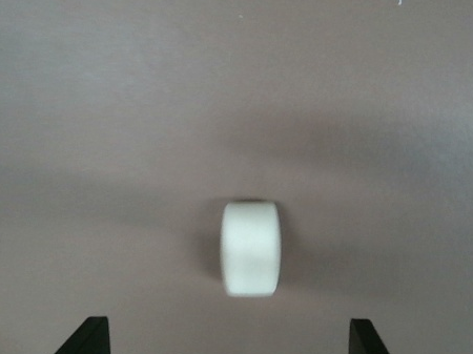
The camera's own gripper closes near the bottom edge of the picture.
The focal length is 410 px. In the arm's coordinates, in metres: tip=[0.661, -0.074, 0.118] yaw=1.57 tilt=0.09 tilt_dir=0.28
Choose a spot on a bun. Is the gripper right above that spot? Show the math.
Bun: pixel (251, 248)
Going straight down, the gripper lands at: (234, 264)
Offset right in the picture ≈ 0.011 m
Offset up in the picture ≈ 0.010 m
Picture right, in the arm's axes = (cos(yaw), sin(yaw)) = (cos(1.57), sin(1.57)) = (0.001, 1.000)
Picture up, in the arm's axes = (-sin(yaw), cos(yaw)) = (-1.000, 0.001)
Move = offset right · picture right + offset up · picture up = 0.011 · (0.001, 1.000) + 0.010 · (-1.000, 0.001) = (-0.010, 0.011) m
Goal = tip + move = (0.661, -0.074) + (-0.010, 0.011) = (0.651, -0.063) m
Distance to move = √((-0.010)² + 0.011²) = 0.015 m
Lined up (within 0.02 m)? 0.015 < 0.02, so yes
